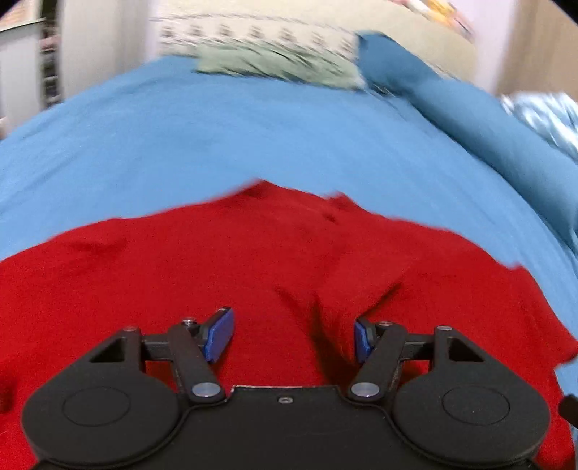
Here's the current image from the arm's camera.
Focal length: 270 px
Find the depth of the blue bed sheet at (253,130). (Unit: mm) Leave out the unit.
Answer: 389
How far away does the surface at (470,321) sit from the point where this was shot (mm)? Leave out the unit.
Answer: 174
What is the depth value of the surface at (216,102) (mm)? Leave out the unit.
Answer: 488
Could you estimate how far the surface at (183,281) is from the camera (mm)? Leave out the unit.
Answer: 168
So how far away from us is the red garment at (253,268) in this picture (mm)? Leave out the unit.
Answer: 188
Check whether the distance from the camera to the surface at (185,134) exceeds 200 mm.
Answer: yes
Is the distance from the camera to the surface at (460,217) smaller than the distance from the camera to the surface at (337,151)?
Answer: yes
